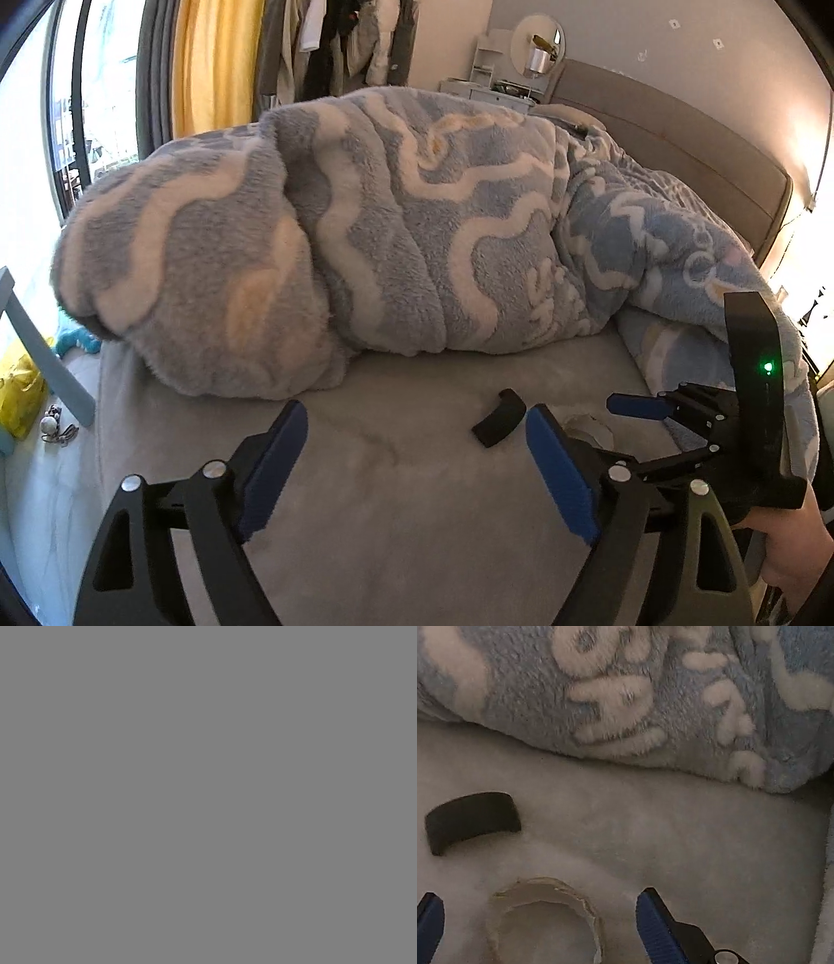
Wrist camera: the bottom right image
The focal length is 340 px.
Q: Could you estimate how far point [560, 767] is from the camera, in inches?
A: 7.5 in.
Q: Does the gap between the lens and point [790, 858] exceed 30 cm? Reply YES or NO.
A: NO
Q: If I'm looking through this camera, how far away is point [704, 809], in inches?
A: It's about 7.5 in away.
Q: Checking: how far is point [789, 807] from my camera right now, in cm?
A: About 20.1 cm.
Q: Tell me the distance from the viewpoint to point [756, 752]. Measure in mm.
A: 191 mm.
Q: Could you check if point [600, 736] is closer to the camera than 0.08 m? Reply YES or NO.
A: NO
